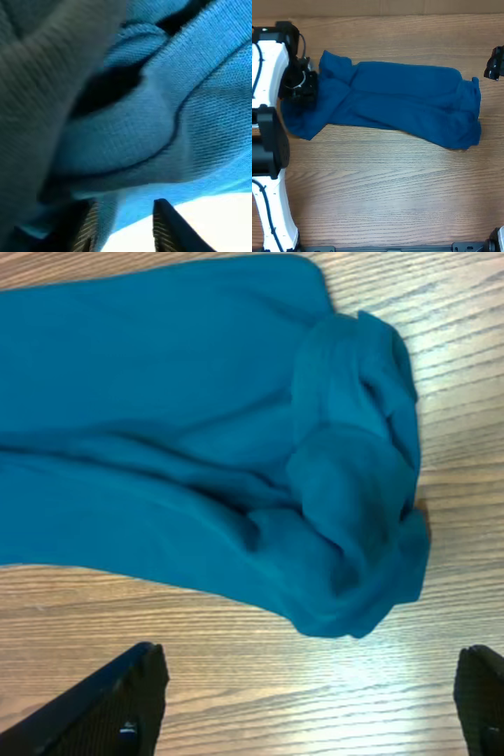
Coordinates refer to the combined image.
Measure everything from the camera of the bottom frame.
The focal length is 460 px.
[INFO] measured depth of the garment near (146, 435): 366 mm
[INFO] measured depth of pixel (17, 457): 398 mm
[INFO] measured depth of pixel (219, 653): 392 mm
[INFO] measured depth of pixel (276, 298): 311 mm
